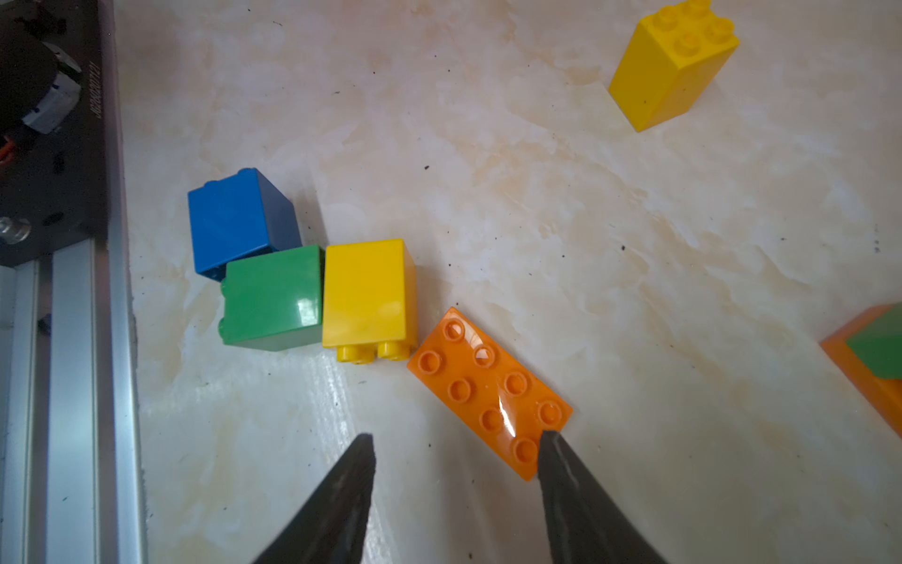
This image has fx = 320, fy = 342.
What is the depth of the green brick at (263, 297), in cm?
12.9
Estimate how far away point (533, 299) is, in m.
0.150
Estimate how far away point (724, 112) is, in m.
0.175
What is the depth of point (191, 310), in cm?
15.8
